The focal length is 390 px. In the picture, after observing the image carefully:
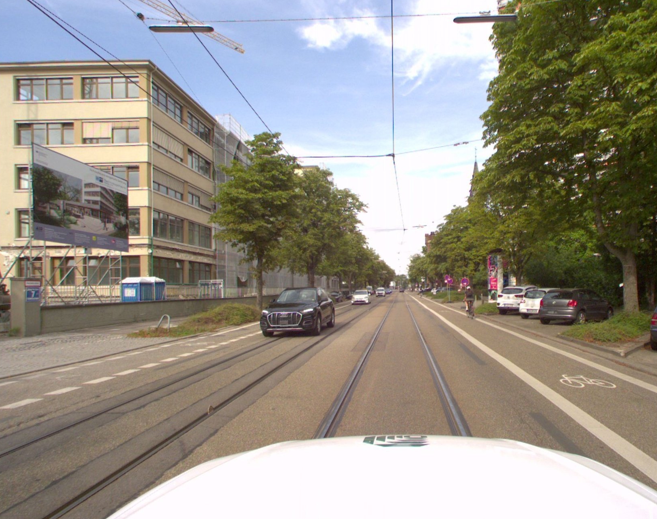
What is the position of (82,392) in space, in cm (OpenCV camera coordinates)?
(-372, 206, 663)

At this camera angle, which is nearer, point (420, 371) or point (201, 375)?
point (420, 371)

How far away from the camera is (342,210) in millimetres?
37785

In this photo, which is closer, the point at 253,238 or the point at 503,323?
the point at 503,323

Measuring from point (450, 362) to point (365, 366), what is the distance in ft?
5.66

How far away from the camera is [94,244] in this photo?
19016 mm

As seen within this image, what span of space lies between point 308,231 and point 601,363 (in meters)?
36.1

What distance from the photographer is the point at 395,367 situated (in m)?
7.34

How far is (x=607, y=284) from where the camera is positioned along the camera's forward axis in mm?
20245

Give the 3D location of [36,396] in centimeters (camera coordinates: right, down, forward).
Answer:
(-433, 208, 658)

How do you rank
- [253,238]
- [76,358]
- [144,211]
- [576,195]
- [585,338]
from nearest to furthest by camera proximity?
[585,338]
[76,358]
[576,195]
[253,238]
[144,211]

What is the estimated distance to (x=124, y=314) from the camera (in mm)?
19652

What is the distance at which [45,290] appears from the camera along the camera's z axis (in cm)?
1653

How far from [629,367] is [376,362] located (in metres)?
4.97

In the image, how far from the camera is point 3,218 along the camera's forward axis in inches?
1552

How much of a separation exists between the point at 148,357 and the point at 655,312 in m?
12.1

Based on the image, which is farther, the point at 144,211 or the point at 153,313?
the point at 144,211

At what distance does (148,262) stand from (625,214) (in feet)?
117

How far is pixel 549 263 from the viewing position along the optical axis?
96.6ft

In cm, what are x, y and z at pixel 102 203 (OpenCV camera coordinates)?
(-983, -236, 1959)

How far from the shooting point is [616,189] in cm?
1177

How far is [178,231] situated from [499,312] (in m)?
36.6

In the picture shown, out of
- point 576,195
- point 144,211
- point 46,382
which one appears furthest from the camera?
point 144,211
